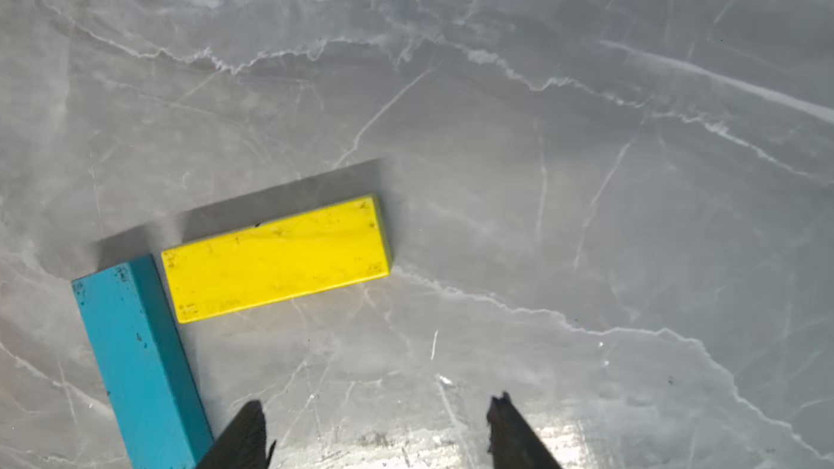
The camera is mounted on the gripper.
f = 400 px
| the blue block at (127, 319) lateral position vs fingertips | Left 0.105 m |
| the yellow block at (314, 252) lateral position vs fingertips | Left 0.026 m |
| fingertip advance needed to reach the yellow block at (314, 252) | 0.067 m |
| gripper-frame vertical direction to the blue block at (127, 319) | Down |
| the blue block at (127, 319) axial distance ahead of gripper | 0.064 m |
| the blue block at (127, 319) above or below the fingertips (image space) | Above |
